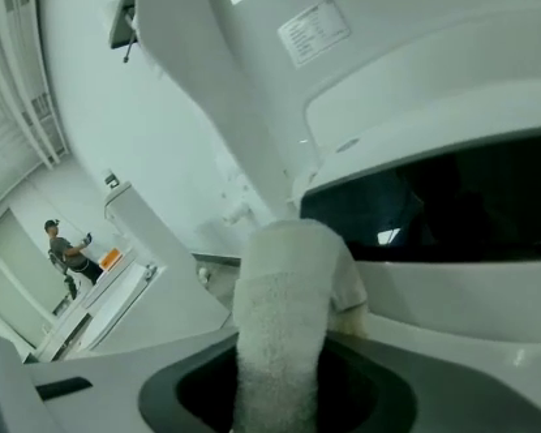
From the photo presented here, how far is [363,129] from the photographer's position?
13.9 cm

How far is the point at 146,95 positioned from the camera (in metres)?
0.612

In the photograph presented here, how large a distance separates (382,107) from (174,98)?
65.0cm

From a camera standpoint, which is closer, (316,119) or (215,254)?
(316,119)

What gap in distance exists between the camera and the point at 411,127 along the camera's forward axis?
101 millimetres

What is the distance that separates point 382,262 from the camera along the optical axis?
79mm

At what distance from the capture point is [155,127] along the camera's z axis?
710 mm

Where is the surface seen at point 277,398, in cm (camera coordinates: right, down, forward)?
(0.2, 7.2, 6.0)

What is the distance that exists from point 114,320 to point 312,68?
2.668ft

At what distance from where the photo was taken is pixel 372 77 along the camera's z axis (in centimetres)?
11.1

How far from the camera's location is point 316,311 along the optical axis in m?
0.069

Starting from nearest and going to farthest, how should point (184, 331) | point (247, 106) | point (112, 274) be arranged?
1. point (247, 106)
2. point (184, 331)
3. point (112, 274)

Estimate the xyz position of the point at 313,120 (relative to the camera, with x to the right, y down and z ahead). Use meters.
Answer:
(0.033, -0.077, 0.147)

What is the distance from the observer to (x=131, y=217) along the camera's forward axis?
60.5 cm

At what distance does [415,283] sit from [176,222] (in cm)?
144.0

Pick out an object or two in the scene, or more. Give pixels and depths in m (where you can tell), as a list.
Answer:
- seat (512, 333)
- cloth (283, 322): 0.066 m
- person (64, 252)

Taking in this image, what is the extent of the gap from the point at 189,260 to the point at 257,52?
74.2cm

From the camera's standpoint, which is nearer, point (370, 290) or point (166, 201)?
point (370, 290)
